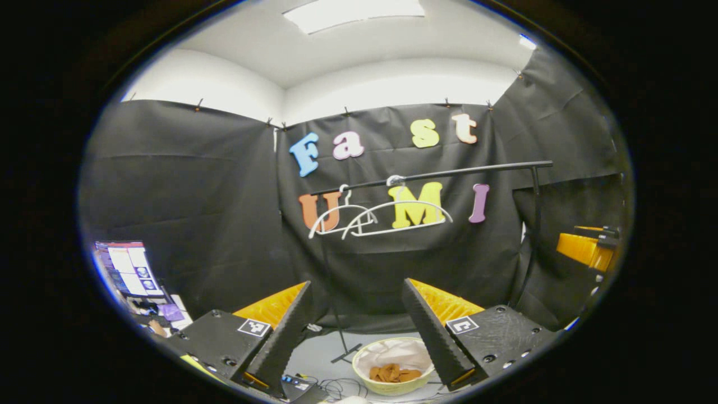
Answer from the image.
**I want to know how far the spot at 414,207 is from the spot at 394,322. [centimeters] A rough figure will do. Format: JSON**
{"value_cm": 101}

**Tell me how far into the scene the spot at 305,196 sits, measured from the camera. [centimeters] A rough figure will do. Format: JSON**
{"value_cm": 120}

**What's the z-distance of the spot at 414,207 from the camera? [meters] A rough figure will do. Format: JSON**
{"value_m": 1.03}

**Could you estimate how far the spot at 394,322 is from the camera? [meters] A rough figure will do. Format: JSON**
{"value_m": 1.11}

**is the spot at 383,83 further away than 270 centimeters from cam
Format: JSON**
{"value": false}

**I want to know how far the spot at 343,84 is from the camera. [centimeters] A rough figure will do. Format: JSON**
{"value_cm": 149}

